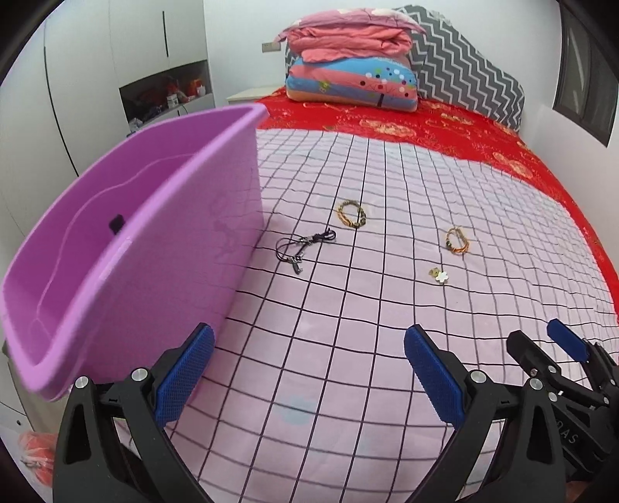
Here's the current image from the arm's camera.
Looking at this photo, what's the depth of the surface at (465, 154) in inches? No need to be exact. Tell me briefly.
Roughly 25 inches from the viewpoint.
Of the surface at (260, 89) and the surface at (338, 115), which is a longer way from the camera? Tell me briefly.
The surface at (260, 89) is further.
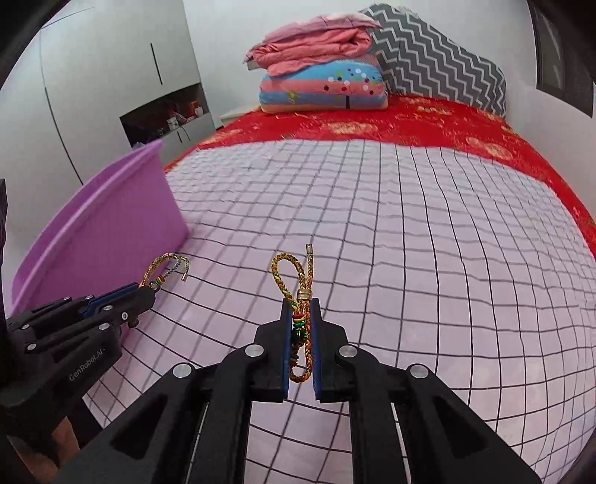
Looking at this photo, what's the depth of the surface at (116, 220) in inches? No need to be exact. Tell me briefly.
Roughly 9 inches from the viewpoint.
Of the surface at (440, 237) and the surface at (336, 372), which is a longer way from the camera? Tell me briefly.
The surface at (440, 237) is further.
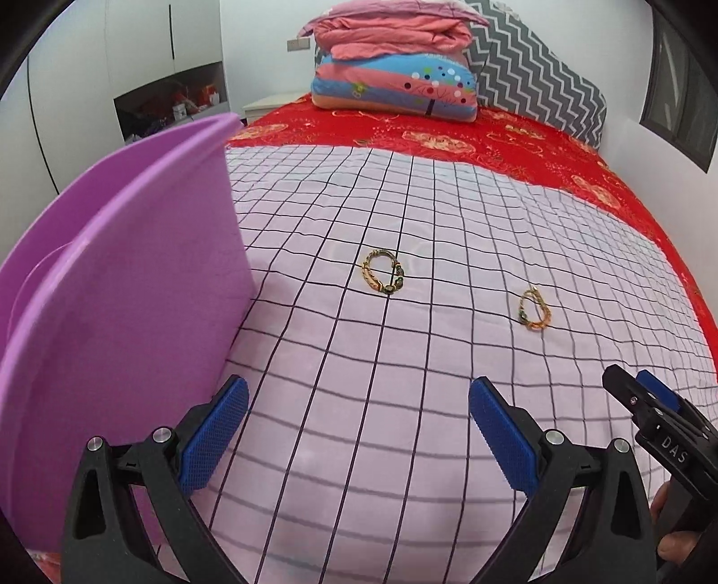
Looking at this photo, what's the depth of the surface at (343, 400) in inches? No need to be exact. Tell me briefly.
Roughly 9 inches from the viewpoint.
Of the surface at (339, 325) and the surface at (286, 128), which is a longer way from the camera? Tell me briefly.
The surface at (286, 128) is further.
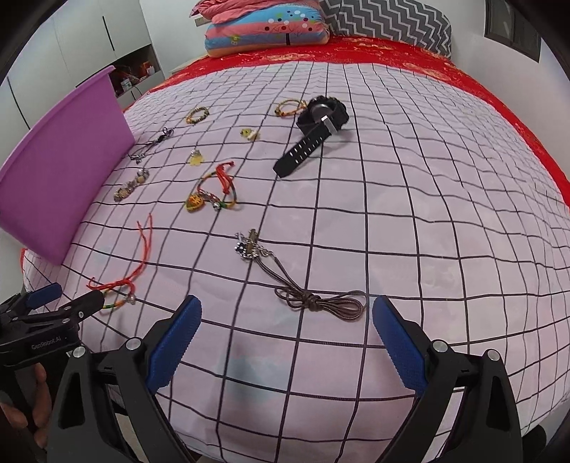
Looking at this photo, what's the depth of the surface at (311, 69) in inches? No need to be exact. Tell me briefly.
Roughly 18 inches from the viewpoint.
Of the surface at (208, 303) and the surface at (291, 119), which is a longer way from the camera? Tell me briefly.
The surface at (291, 119) is further.
